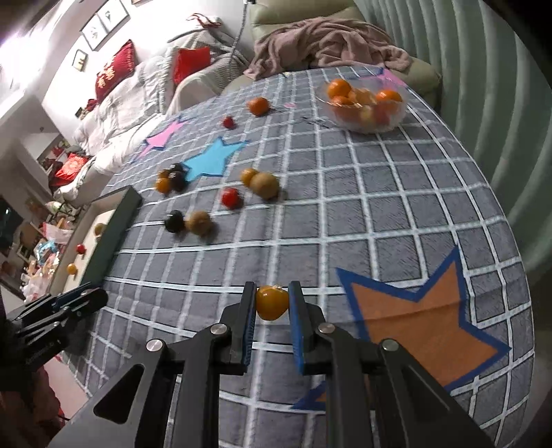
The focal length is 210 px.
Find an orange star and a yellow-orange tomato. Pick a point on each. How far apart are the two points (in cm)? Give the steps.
Orange star: at (424, 324), depth: about 10.5 cm
Yellow-orange tomato: at (272, 303), depth: about 11.0 cm
Gap in the image plane: about 10.4 cm
Depth gap = 11.0 - 10.5 = 0.5 cm
Total distance = sqrt(gap in the image plane^2 + depth gap^2) = sqrt(10.4^2 + 0.5^2) = 10.4 cm
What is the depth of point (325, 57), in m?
0.61
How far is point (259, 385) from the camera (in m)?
0.12
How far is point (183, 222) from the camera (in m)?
0.23
